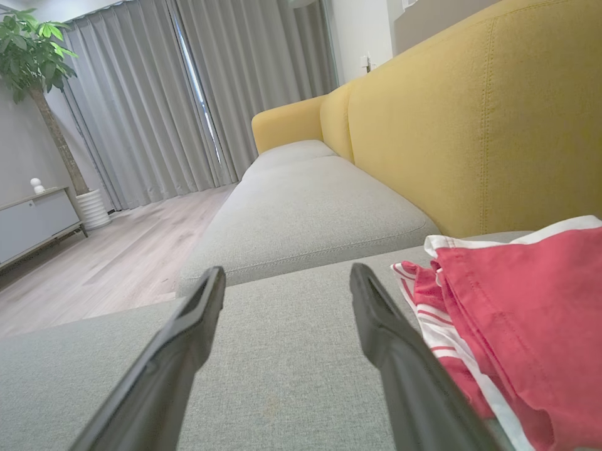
The camera is separated from pixel [81, 239] by 8.9 ft.
Pixel [165, 45] sits 10.6 ft from the camera.
The distance from pixel [81, 239] to pixel [424, 228] is 10.1 ft.
